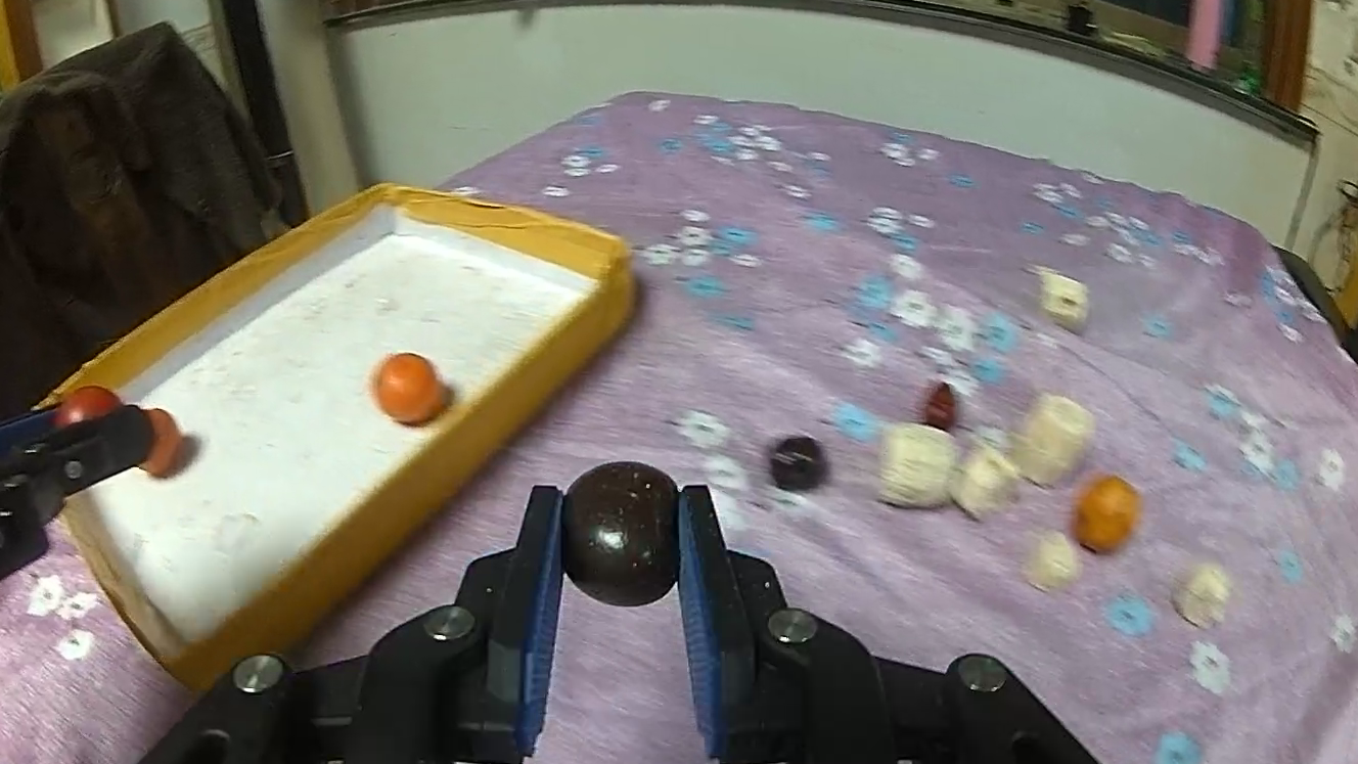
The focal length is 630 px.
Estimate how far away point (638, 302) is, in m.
0.369
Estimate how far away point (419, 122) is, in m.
1.801
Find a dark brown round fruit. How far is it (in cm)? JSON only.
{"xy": [621, 531], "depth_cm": 10.4}
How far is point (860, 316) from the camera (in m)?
0.338
